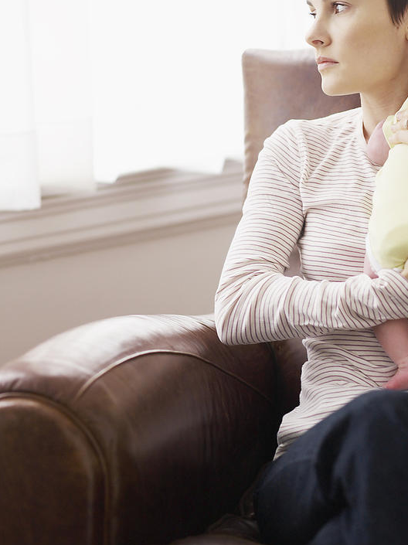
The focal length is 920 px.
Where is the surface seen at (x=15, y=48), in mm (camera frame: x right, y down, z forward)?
(-384, -456, 1845)

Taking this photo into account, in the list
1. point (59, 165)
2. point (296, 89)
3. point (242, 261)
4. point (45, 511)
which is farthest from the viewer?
point (59, 165)

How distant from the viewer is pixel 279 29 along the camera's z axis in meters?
2.30

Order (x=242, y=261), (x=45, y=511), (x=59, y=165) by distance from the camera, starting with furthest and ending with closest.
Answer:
(x=59, y=165), (x=242, y=261), (x=45, y=511)

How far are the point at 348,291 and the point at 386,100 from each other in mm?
356

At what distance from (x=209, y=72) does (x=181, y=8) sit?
0.55 ft

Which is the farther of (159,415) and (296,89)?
(296,89)

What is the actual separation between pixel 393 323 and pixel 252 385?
279 mm

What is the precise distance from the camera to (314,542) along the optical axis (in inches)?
41.1

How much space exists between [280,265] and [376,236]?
0.58 ft

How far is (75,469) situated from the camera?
110 cm

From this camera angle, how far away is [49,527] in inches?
43.7

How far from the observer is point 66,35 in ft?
6.31

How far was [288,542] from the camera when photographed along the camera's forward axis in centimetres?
118

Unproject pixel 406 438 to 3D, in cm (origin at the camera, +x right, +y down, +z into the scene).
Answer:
(22, 18, 100)

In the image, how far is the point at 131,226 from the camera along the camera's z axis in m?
2.21

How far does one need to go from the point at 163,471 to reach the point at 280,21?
144cm

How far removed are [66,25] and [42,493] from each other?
1.13 meters

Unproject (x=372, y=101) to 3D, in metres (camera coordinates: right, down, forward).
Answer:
(0.27, -0.27, 1.45)

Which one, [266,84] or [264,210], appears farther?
[266,84]

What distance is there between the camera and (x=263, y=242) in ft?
4.58

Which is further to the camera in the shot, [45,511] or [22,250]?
[22,250]

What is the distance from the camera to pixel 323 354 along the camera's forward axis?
1.39 meters
